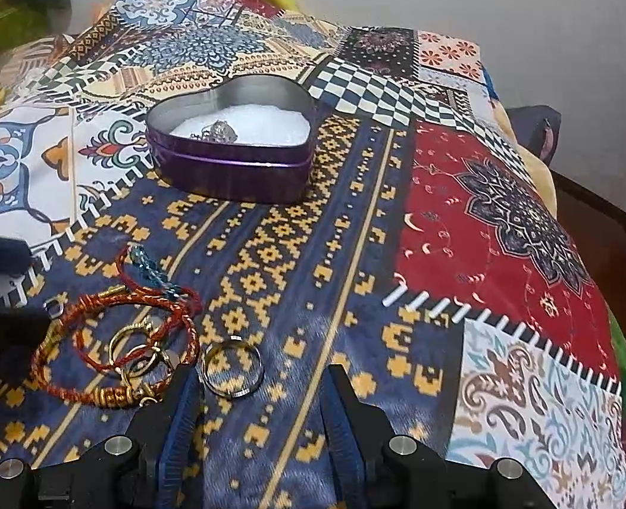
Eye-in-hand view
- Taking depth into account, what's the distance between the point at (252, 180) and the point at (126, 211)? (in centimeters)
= 6.8
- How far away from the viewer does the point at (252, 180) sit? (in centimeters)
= 17.8
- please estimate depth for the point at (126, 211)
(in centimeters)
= 17.4
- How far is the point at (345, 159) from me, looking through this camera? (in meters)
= 0.221
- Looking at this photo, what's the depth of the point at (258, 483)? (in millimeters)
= 95
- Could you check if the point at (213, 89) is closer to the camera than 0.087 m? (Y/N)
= N
